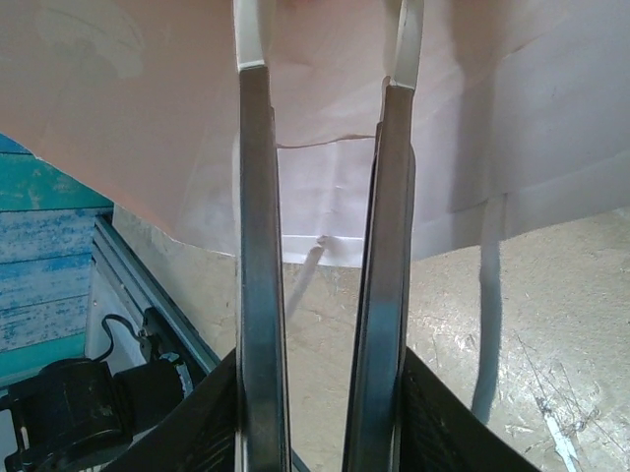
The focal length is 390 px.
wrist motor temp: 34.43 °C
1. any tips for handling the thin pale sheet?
Grip gently, avoid tearing or creasing it.
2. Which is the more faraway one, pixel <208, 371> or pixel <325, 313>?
pixel <208, 371>
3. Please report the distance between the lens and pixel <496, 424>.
18.9 cm
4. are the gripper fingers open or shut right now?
They're open, with a gap between them.
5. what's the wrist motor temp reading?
The wrist motor is at 34.43 °C.
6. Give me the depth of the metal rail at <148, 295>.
47.6 cm
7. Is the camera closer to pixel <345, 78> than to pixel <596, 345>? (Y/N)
N
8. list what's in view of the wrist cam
Two metal gripper fingers, a big pale sheet, a scuffed beige surface, blue and teal boards, and a black device with a cable on the left.
